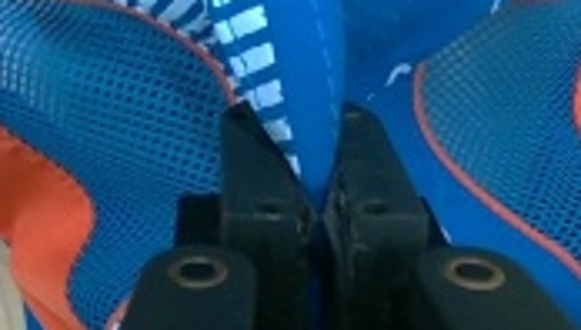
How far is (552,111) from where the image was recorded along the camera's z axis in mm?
136

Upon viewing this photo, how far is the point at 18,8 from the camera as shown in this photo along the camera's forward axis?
106 millimetres

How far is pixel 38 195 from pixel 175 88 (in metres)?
0.039

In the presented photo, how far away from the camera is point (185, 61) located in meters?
0.106

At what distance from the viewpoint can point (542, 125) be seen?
0.135 m

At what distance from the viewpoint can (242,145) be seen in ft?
0.308

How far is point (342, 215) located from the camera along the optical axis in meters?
0.084

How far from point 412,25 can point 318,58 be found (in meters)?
0.029

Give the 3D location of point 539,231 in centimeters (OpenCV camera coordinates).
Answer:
(4.3, 1.1, 13.1)

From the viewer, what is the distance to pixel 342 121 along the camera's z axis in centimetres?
10.0

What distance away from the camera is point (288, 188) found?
85 millimetres

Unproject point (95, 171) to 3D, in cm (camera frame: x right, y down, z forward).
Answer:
(-3.2, 0.1, 11.6)

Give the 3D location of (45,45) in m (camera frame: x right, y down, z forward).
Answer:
(-0.037, -0.018, 0.106)

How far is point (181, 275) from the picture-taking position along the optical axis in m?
0.073

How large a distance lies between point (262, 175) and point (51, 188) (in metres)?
0.054

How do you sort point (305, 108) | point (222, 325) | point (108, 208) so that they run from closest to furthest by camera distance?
point (222, 325), point (305, 108), point (108, 208)

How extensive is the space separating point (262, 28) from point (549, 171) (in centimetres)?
7.1

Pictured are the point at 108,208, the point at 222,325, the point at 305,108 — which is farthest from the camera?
the point at 108,208

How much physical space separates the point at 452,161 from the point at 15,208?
0.264 ft

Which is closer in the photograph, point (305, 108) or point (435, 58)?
point (305, 108)

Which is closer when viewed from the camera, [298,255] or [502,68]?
[298,255]

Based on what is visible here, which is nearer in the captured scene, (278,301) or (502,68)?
(278,301)

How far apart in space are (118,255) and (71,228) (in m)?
0.013
